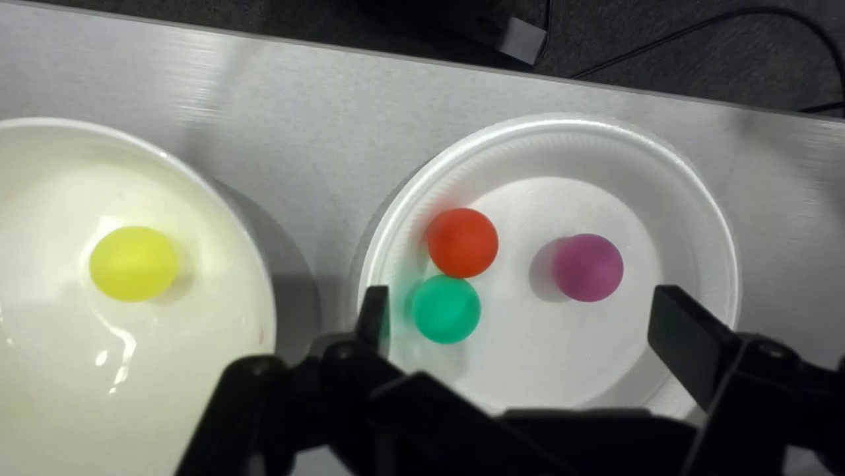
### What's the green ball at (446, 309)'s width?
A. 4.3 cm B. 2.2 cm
A

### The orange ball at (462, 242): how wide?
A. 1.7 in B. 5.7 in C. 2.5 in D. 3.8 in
A

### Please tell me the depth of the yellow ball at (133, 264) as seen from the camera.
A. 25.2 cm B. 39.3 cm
A

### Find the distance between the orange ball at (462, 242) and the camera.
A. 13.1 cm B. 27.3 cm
B

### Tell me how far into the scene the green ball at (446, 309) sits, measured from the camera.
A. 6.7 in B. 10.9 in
B

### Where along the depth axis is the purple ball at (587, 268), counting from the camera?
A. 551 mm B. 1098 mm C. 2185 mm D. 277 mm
D

